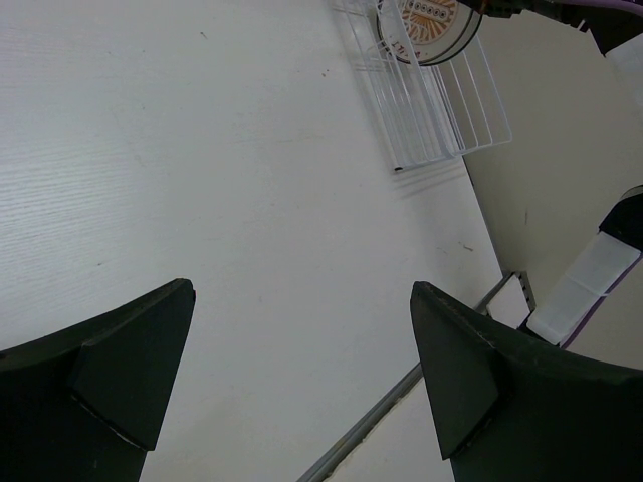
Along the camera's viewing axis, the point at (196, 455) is 37 centimetres out.
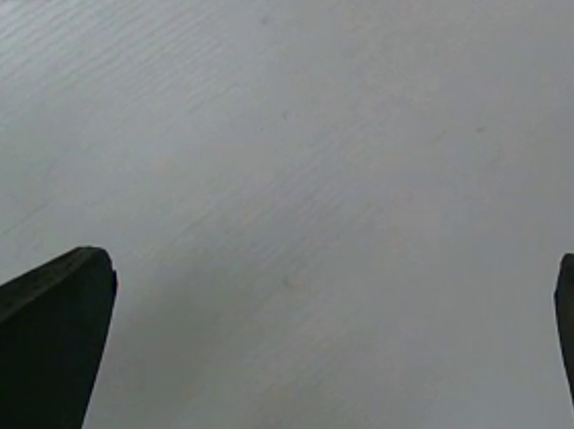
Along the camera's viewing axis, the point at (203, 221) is 36 centimetres out.
